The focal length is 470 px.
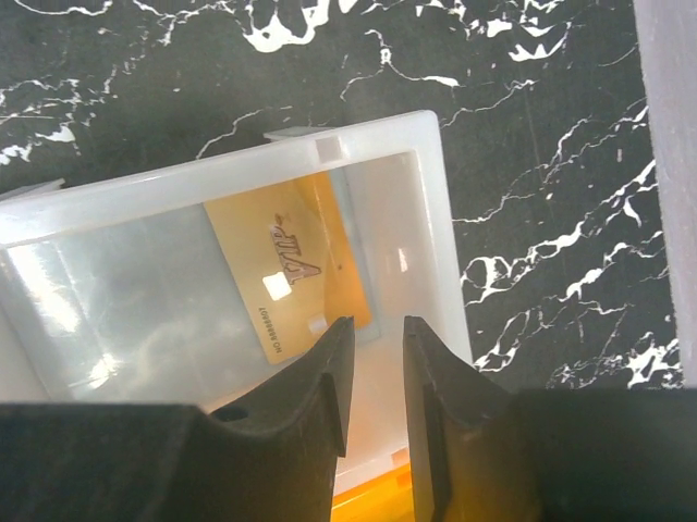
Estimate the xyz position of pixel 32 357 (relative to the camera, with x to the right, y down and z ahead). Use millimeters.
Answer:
(-126, 39, 197)

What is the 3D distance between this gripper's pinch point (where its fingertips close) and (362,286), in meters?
0.08

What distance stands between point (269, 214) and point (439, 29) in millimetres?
115

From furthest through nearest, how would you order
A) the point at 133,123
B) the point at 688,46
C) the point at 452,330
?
the point at 688,46, the point at 133,123, the point at 452,330

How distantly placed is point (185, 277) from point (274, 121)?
77 mm

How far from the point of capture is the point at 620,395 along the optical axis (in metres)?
0.03

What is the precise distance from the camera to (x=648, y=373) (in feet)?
1.06

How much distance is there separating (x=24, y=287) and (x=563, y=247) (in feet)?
0.86

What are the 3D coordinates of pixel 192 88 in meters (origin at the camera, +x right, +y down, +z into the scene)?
(-0.061, -0.068, 0.190)

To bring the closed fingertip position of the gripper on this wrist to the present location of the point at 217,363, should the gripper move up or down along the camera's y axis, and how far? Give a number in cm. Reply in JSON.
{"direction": "down", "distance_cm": 2.6}

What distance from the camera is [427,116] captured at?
13.6 cm

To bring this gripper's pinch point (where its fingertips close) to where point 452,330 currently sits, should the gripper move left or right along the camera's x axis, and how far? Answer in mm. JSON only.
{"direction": "right", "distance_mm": 27}

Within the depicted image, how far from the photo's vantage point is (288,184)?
0.21 meters

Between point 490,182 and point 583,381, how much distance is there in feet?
0.52

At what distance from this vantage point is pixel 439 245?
15.1 cm

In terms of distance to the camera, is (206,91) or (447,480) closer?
(447,480)

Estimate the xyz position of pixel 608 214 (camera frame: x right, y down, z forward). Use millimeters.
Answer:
(157, -28, 274)

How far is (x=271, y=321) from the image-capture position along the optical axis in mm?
222

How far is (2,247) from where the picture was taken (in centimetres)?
11.6

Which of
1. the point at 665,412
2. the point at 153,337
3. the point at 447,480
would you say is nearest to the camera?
the point at 665,412

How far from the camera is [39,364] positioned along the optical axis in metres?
0.20

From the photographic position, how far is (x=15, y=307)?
19.1 cm

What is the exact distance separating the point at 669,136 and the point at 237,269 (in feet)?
0.85

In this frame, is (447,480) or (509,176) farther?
(509,176)

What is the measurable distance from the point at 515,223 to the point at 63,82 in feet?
0.70

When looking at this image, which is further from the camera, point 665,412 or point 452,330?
point 452,330

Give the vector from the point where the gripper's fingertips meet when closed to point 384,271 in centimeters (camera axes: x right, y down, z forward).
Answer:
(0.8, -1.6, 7.6)
